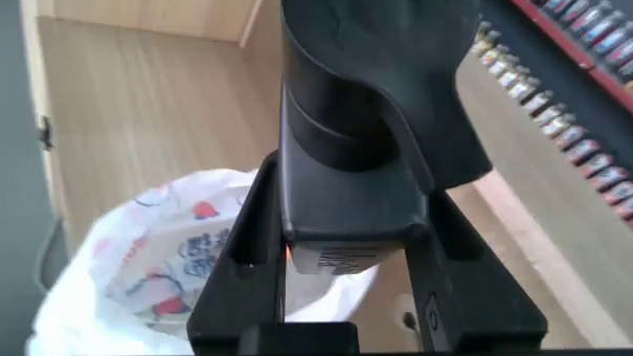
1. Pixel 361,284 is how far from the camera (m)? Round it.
~0.39 m
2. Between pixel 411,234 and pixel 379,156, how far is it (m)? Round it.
~0.02 m
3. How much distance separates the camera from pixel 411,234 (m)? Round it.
~0.08 m
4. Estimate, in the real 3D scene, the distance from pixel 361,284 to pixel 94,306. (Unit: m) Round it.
~0.26 m
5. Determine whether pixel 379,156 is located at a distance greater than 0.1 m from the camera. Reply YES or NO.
NO
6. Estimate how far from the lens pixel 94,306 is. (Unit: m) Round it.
~0.24 m
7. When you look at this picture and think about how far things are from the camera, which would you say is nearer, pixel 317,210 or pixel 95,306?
pixel 317,210
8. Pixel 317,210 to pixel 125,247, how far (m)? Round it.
~0.30 m
